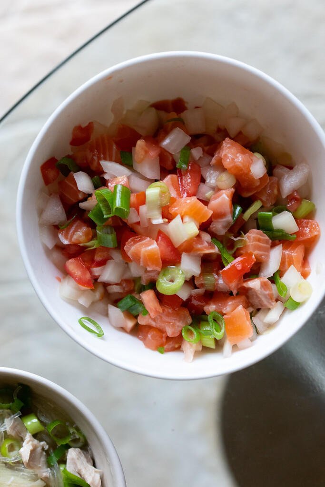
Tell me the distance from the viewpoint to the diced onion near column 271, row 262. A rough figure will do. Answer: approximately 339 millimeters
Range to the chopped white onion piece near column 293, row 179? A rough figure will do. Answer: approximately 339 millimeters
In this picture, how far from the camera is the lomi lomi salmon salad? A rough figure will do. Answer: approximately 328 millimeters
